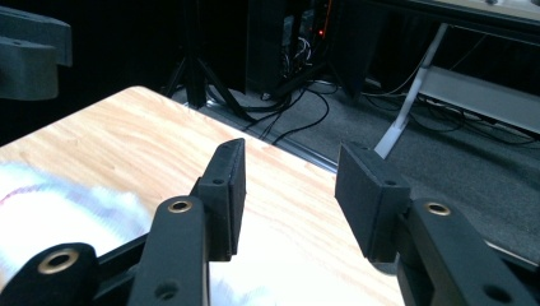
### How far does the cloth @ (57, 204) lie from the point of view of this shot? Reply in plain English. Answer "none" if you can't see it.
Seen from the camera, the cloth @ (57, 204) lies at a depth of 0.331 m.

